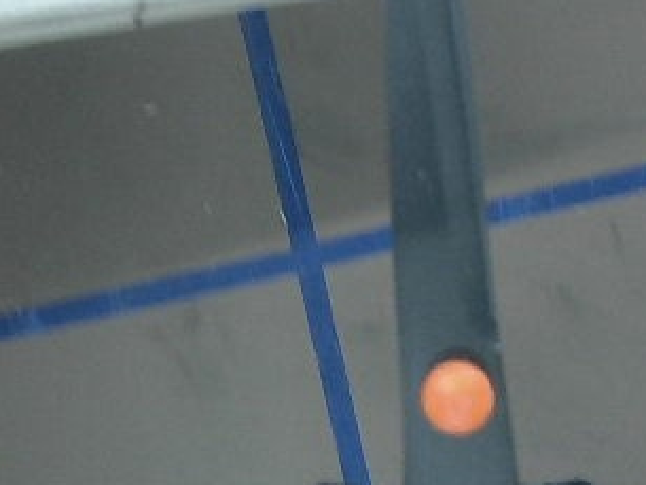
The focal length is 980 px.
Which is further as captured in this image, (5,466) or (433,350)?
(5,466)

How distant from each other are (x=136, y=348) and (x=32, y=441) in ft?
0.17

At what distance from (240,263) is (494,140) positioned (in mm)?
107

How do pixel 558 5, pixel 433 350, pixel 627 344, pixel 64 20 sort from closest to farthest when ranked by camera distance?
pixel 433 350 < pixel 64 20 < pixel 558 5 < pixel 627 344

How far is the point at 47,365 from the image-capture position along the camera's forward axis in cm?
37.6

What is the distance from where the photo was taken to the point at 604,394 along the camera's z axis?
1.281 ft

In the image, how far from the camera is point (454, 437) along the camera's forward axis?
0.14m

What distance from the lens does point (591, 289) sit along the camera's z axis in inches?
15.08

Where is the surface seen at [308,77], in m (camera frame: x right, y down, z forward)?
(-0.006, -0.062, 0.363)

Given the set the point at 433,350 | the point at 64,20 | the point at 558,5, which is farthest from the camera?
the point at 558,5

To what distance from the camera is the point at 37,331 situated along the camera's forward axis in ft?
1.23

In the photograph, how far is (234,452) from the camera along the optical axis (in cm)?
38.6

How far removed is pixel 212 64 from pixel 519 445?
0.625 feet

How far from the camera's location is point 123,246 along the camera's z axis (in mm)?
370

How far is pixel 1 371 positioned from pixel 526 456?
0.20 m

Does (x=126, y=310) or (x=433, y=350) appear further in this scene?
(x=126, y=310)

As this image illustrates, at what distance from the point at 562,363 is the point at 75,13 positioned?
0.809ft

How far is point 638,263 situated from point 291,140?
144mm

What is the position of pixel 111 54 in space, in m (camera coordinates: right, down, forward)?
(-0.077, -0.069, 0.358)

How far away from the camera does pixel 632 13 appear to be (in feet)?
1.20

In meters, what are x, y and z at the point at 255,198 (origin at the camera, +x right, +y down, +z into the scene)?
(-0.025, -0.017, 0.370)

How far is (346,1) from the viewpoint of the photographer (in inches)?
14.12
